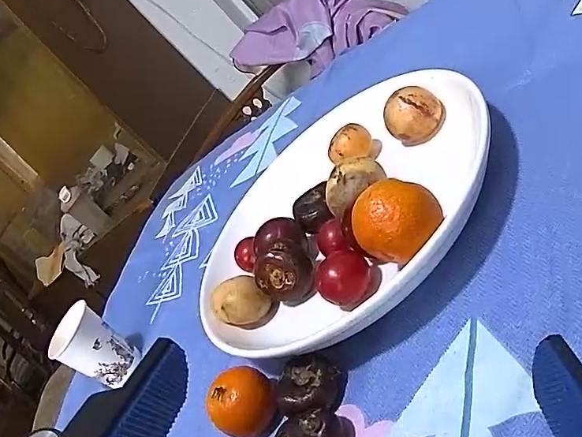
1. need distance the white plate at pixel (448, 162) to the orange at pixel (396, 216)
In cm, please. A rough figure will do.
10 cm
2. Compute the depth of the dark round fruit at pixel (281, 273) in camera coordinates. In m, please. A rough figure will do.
0.31 m
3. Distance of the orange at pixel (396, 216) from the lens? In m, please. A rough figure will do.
0.24 m
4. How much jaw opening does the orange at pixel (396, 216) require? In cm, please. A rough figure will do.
4 cm
